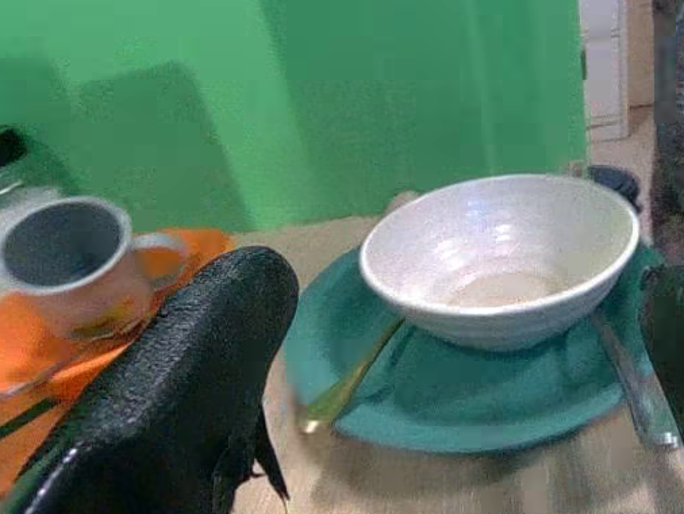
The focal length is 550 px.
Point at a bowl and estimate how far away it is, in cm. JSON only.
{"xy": [492, 264], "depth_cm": 34.6}
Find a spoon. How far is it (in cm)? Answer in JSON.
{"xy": [318, 414], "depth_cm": 24.5}
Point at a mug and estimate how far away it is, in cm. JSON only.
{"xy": [102, 284], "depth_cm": 33.6}
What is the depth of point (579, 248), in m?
0.314
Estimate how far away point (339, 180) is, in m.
0.490
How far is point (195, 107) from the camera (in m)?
0.472
